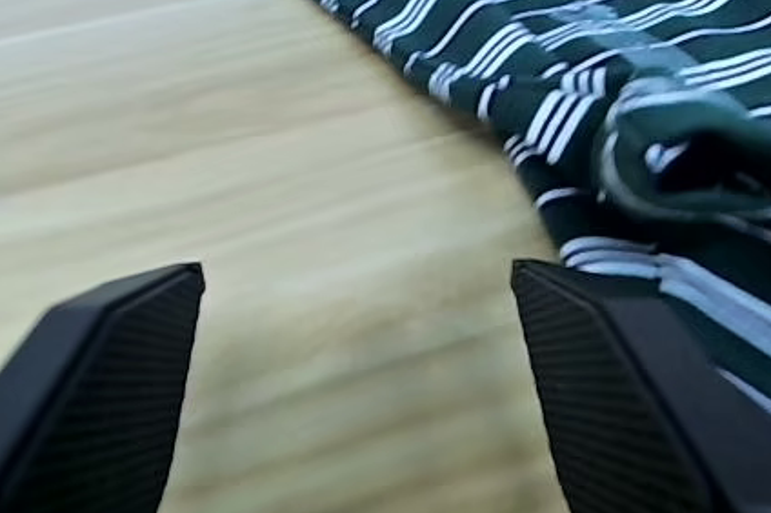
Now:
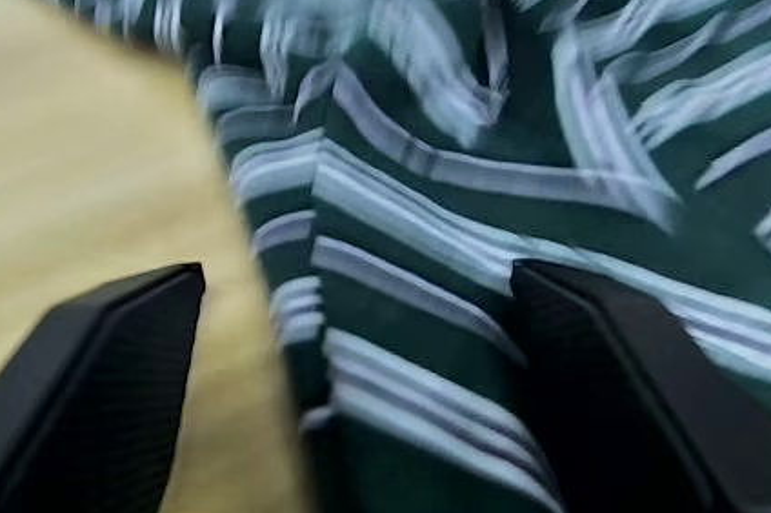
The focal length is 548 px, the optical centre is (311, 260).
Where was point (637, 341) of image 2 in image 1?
on the gripper
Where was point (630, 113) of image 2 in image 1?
out of view
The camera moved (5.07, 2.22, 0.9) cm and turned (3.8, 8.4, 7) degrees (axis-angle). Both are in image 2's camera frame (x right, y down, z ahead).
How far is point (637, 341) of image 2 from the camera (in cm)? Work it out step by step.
In image 1: it moves with the camera, so can't triangulate
Depth ~ 6.4 cm
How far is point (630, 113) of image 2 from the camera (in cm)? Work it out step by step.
In image 1: out of view, so can't triangulate
Depth ~ 13.4 cm
